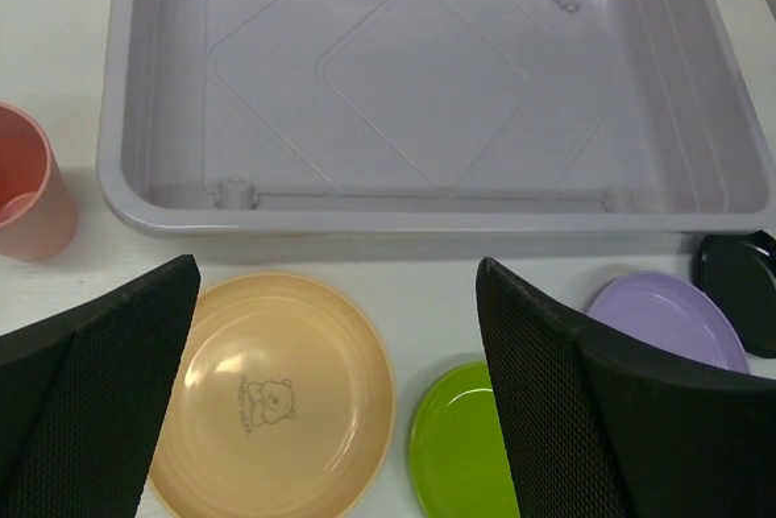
**Question:** Suppose two grippers wait at opposite side edges of the image. Which one, right or left, has the longer reach to the coral-red cup?
**Answer:** Right.

**Question:** Would a small leftward shift of the gripper, as seen by the wrist camera, take it toward or away from the coral-red cup?
**Answer:** Toward.

